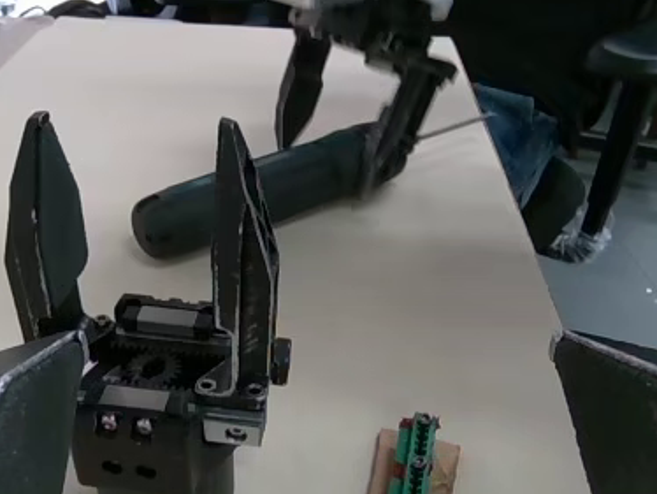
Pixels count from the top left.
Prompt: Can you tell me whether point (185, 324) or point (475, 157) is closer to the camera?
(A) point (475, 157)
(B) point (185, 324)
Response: (B) point (185, 324)

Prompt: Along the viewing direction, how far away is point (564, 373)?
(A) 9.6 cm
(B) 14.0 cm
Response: (A) 9.6 cm

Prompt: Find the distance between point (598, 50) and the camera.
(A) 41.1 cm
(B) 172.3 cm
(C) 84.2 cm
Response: (C) 84.2 cm

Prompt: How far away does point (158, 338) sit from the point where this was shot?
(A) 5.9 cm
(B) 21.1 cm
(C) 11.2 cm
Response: (B) 21.1 cm

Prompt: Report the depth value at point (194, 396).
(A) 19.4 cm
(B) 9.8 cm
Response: (A) 19.4 cm

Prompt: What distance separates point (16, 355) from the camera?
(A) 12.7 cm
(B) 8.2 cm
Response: (B) 8.2 cm

